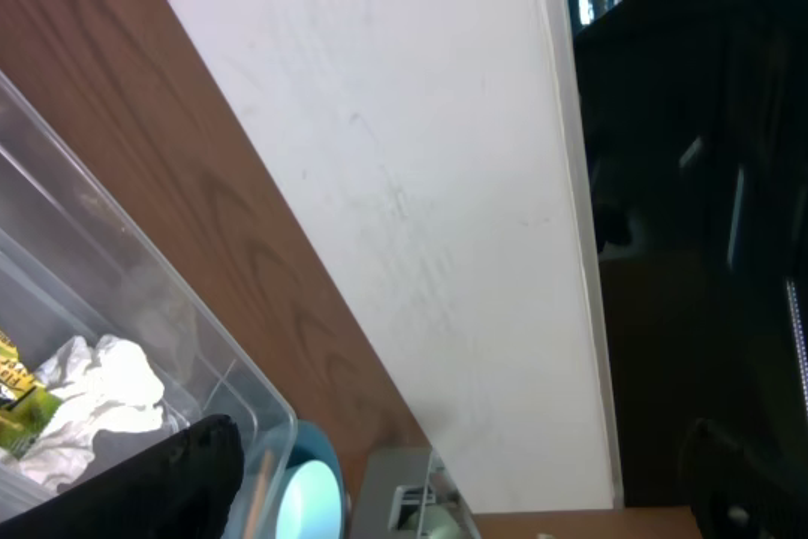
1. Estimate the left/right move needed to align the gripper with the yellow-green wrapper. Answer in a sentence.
The horizontal offset in the image from the tool tip to the yellow-green wrapper is 255 mm to the left.
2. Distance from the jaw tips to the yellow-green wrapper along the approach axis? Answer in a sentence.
Looking down the gripper's axis, the fingertips are behind the yellow-green wrapper by 144 mm.
